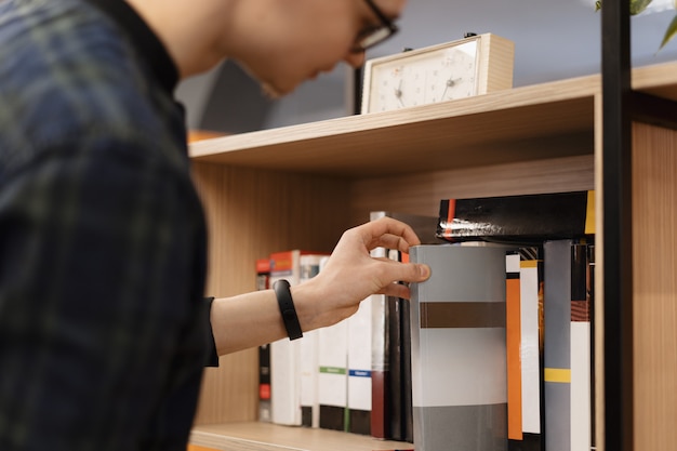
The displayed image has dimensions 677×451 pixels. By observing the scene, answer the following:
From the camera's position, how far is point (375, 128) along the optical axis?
1224mm

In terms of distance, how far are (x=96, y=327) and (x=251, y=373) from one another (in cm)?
117

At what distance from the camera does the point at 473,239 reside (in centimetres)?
127

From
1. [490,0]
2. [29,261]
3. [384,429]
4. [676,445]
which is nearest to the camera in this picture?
[29,261]

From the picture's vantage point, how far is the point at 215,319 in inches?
46.9

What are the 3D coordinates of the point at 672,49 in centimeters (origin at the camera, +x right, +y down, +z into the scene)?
(90, -47, 241)

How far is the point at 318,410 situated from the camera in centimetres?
154

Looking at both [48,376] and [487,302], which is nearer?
[48,376]

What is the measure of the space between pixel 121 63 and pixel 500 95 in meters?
0.63

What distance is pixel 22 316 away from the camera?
484mm

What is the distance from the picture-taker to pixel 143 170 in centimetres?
50

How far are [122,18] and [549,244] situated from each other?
0.74 m

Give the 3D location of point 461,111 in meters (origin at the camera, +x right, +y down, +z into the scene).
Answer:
(0.15, -0.14, 1.12)

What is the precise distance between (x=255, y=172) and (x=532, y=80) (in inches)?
46.8

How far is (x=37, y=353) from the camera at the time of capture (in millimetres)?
487

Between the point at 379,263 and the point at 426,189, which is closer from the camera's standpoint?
the point at 379,263

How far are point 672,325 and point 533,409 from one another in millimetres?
231

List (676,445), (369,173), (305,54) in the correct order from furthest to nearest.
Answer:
(369,173), (676,445), (305,54)

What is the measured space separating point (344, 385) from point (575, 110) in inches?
25.5

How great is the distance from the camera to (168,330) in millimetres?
521

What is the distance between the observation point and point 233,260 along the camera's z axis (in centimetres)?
163

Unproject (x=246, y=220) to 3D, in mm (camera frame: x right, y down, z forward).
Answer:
(-172, -10, 1664)
